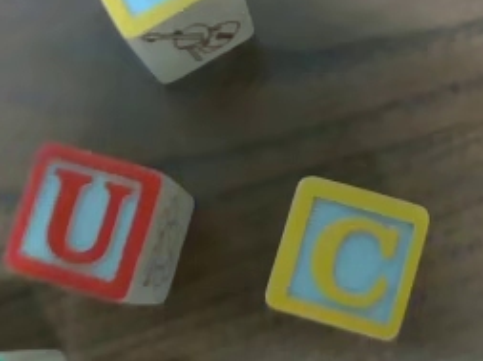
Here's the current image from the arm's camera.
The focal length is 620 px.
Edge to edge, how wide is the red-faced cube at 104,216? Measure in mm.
38 mm
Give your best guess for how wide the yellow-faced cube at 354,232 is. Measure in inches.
1.1 in
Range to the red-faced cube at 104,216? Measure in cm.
13.7 cm
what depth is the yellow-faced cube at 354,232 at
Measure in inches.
5.3 in
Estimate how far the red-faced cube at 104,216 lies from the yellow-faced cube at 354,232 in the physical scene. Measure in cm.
5.5 cm
